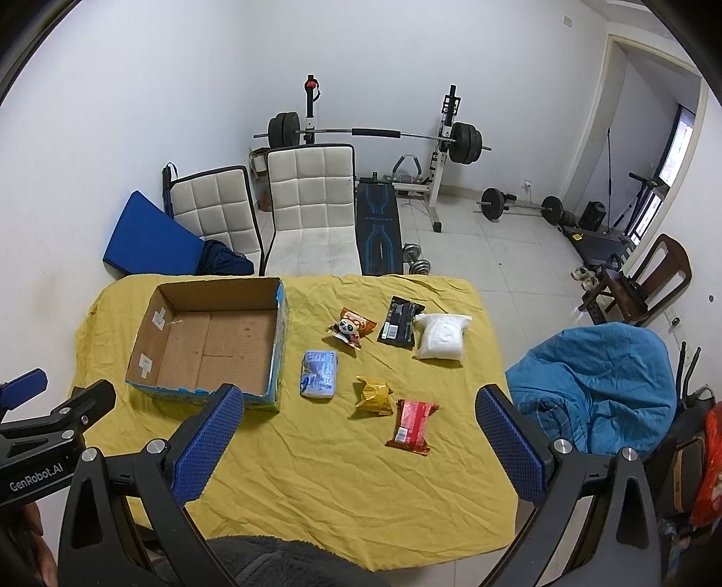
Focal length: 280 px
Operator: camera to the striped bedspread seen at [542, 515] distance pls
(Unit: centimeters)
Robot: This image doesn't seem to have a striped bedspread in it.
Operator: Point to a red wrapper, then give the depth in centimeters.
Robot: [412, 426], 47.7 centimeters
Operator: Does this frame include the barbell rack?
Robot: Yes.
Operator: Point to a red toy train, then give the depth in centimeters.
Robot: I don't see the red toy train anywhere in the frame.
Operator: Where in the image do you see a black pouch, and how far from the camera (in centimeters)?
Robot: [400, 321], 63.1 centimeters
